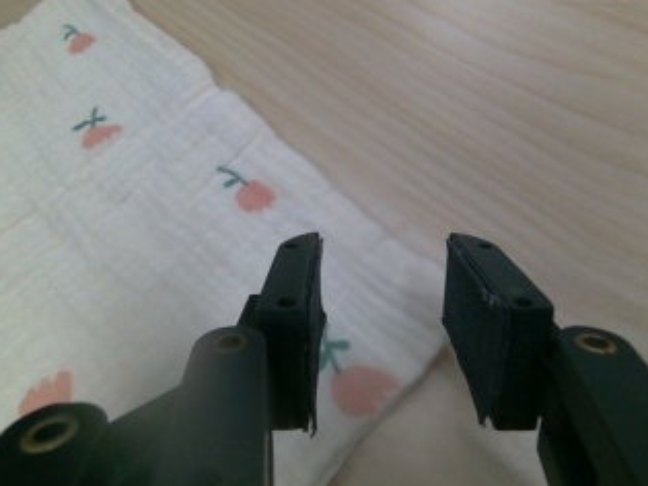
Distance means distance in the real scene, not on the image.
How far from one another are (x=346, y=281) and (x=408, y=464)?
5.4 centimetres

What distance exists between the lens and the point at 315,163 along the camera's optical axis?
163 mm

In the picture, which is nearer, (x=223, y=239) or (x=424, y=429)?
(x=424, y=429)

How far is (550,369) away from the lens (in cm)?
6.8

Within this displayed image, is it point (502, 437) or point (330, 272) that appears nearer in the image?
point (502, 437)

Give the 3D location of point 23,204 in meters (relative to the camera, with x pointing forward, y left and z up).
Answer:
(0.180, 0.117, 0.015)

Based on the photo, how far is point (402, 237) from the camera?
0.467 feet

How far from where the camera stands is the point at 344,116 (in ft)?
0.563

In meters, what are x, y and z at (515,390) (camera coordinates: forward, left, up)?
(0.073, -0.032, -0.025)

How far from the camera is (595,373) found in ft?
0.193

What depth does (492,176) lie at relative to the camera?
5.77 inches

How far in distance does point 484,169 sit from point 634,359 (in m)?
0.097

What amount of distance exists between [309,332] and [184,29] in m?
0.196

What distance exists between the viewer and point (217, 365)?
0.209ft

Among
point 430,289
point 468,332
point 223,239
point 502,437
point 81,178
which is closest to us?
point 468,332

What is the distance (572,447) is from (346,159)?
11.9 cm

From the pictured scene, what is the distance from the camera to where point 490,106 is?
0.160 metres

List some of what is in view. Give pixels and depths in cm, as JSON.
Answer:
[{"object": "cloth", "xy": [64, 252], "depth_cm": 16.4}]
